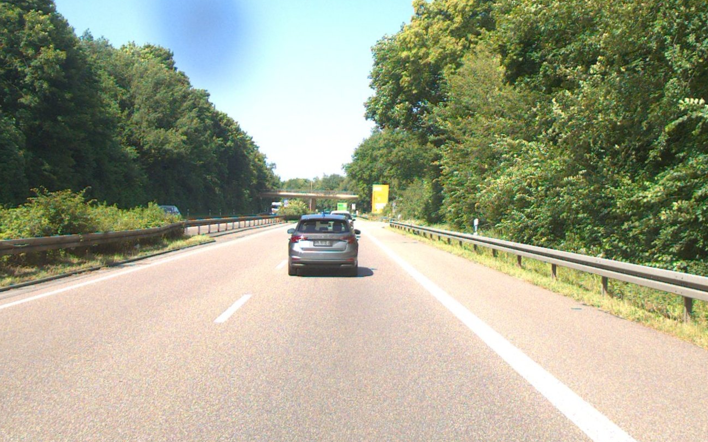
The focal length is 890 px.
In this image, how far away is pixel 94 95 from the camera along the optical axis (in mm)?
71167

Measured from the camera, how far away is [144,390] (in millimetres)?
7599

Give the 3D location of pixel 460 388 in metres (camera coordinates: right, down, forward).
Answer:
(0.94, 1.41, 7.79)

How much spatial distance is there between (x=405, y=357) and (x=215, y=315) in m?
4.39

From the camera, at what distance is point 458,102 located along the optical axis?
4313 cm

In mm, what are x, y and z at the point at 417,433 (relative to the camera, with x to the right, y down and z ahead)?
(447, 1412, 6178)

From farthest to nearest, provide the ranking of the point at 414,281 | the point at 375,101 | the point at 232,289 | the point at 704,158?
the point at 375,101, the point at 414,281, the point at 232,289, the point at 704,158

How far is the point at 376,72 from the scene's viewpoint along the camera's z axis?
55.4 m

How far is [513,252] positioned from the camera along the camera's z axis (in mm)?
27737

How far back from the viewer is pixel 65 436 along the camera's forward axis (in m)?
6.07

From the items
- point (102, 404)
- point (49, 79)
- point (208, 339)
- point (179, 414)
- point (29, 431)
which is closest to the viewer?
point (29, 431)

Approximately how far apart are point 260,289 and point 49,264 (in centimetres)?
687

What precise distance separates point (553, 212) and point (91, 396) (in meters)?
20.2

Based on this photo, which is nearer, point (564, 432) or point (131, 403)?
point (564, 432)

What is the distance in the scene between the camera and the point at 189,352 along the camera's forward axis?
31.6ft

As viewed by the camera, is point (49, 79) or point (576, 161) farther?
point (49, 79)

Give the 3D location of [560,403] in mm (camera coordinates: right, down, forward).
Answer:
(1686, 1425, 7244)

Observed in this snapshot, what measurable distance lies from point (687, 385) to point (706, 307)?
652 centimetres

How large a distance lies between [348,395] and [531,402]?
1.51m

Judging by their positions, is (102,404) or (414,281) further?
(414,281)

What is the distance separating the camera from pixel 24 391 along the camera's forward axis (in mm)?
7654

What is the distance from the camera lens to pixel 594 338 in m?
10.9

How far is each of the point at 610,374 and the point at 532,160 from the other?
65.9 ft
